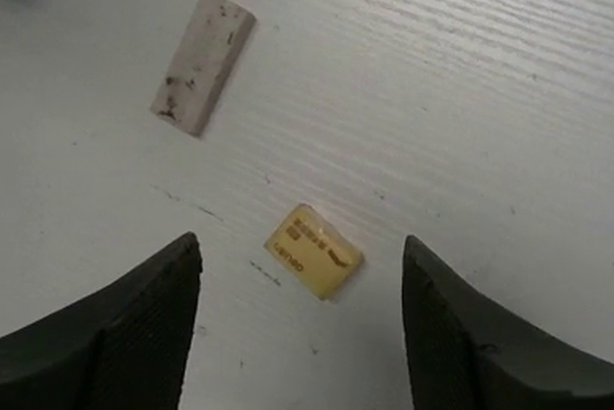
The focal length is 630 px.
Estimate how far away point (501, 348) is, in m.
0.083
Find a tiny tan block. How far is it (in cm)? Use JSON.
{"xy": [220, 26], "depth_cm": 24.3}
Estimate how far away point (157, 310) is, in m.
0.114
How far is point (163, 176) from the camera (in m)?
0.268
